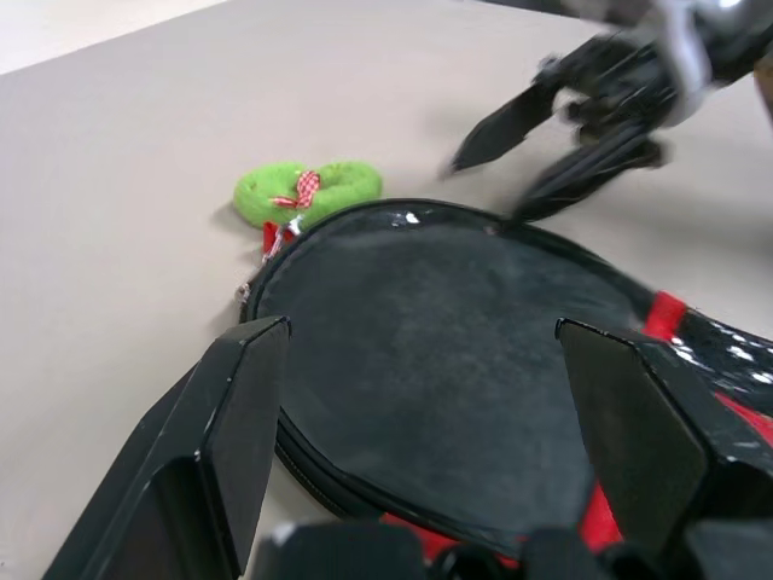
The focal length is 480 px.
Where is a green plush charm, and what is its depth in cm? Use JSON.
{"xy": [280, 193], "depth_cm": 26.6}
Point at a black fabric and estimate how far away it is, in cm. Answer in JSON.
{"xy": [428, 387], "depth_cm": 19.0}
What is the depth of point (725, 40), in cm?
22.4
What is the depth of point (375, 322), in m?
0.210
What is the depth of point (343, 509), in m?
0.153
